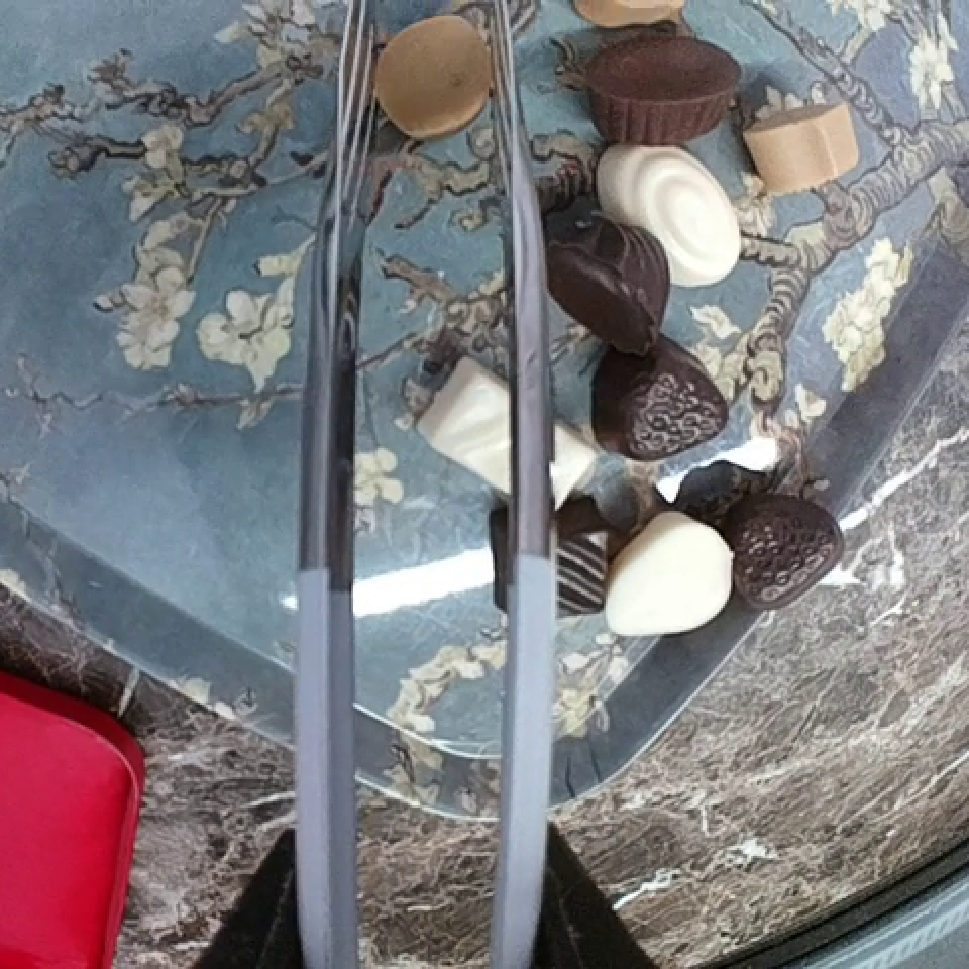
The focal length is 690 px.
Query: Moving sideways, through which edge could the tray near (41, 253) leave the frame only after the longer trip: right or left?
Result: right
Query: For the quickest grab of the tray near (41, 253), should the gripper parked at the left or right edge of the picture be used?
Result: left
